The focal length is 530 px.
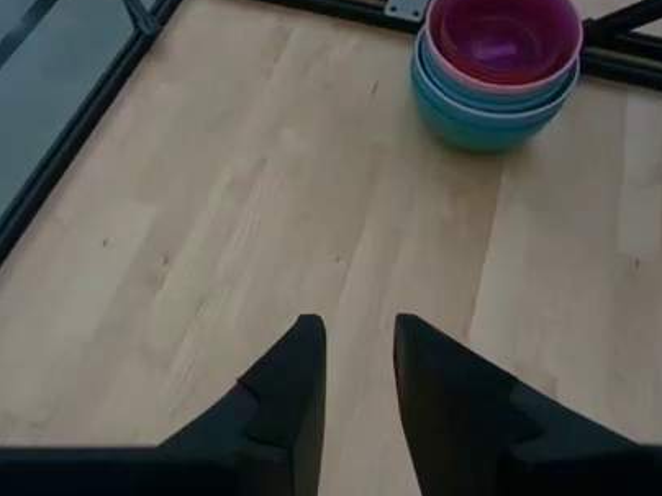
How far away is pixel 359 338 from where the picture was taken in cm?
51.1

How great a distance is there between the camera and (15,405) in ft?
1.548

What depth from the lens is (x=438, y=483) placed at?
0.273 feet

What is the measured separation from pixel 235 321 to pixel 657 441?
1.307ft

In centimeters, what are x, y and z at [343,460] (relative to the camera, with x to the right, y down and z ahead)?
(1.0, 18.5, 45.8)

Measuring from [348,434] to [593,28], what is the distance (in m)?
0.573

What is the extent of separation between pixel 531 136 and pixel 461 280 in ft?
0.584

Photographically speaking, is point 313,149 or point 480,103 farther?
point 313,149

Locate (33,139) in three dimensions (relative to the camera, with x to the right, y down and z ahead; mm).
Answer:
(-873, -317, 1524)

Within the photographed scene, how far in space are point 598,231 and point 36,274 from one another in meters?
0.591

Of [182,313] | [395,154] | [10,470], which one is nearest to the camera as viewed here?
[10,470]

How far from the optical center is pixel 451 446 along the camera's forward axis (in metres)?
0.076

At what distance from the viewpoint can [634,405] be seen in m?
0.488

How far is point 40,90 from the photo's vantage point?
5.296ft

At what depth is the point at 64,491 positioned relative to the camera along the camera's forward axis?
0.035 meters

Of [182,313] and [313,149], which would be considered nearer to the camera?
[182,313]

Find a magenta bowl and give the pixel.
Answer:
(503, 22)

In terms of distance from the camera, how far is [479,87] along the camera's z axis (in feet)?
1.711
